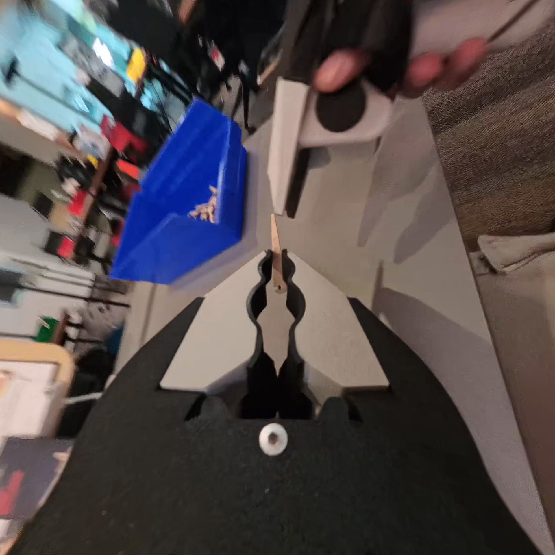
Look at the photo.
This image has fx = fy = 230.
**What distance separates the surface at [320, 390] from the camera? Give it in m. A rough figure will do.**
The surface at [320, 390] sits 0.07 m from the camera.

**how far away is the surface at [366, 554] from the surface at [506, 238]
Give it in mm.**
In the real scene, the surface at [506, 238] and the surface at [366, 554] are separated by 289 mm, point to point.

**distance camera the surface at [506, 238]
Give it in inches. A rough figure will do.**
The range from the camera to the surface at [506, 238] is 9 in.

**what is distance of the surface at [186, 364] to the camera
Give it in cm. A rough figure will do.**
The surface at [186, 364] sits 7 cm from the camera.

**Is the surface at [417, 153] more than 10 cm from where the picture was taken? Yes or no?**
yes

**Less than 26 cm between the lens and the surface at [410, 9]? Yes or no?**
yes

